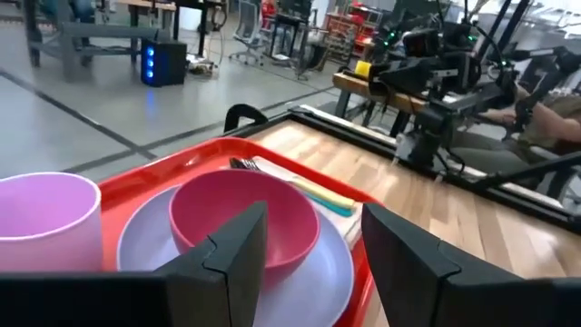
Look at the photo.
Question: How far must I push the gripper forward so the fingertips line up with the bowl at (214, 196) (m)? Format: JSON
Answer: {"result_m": 0.209}

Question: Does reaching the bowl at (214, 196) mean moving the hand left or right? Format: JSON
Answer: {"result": "left"}

